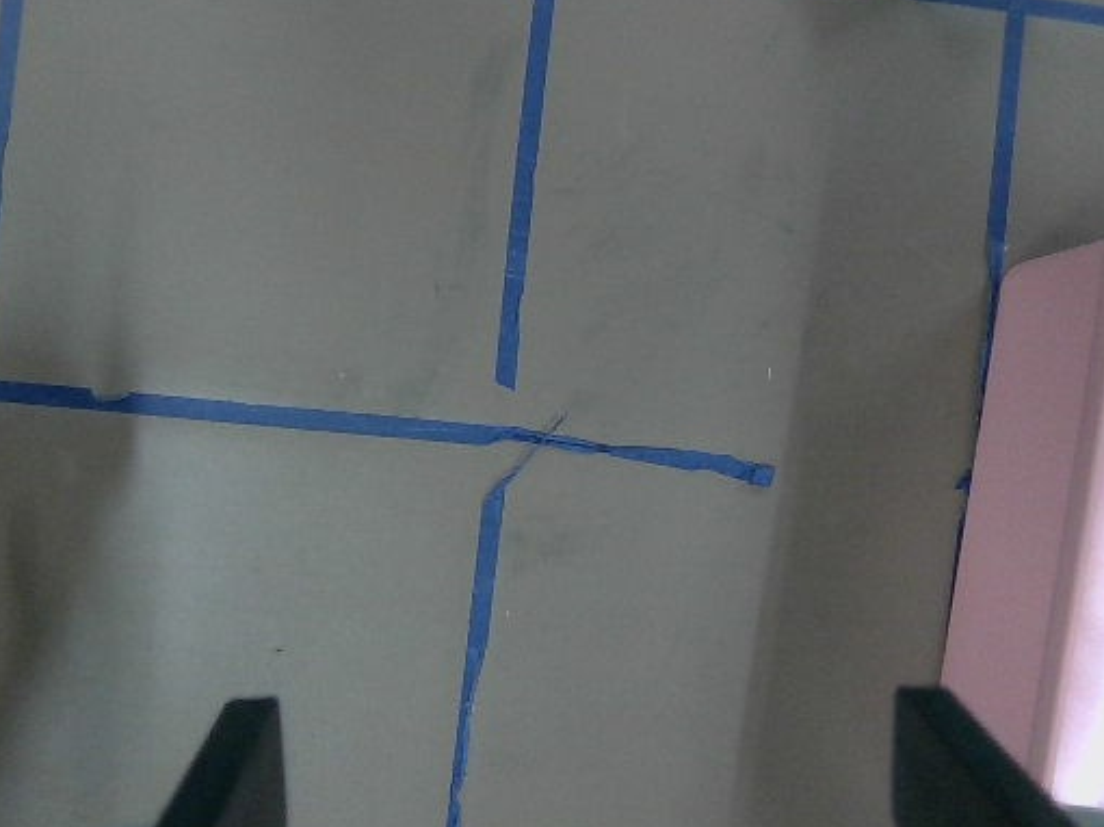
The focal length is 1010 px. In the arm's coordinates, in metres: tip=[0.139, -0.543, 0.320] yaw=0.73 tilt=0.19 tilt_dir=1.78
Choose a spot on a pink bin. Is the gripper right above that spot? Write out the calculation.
Pink bin: at (1072, 620)
Where the gripper would land: (473, 508)
Error right in the picture ~ 0.235 m
Error up in the picture ~ -0.044 m
Picture right, in the arm's axes = (cos(yaw), sin(yaw)) = (cos(0.73), sin(0.73)) = (0.745, 0.667)
Picture up, in the arm's axes = (-sin(yaw), cos(yaw)) = (-0.667, 0.745)
Move = error right * picture right + error up * picture up = 0.235 * (0.745, 0.667) + (-0.044) * (-0.667, 0.745) = (0.204, 0.124) m
New position = tip + move = (0.139, -0.543) + (0.204, 0.124) = (0.343, -0.419) m
Distance to move = sqrt(0.204**2 + 0.124**2) = 0.239 m
Lined up (within 0.02 m)? 0.239 >= 0.02, so no
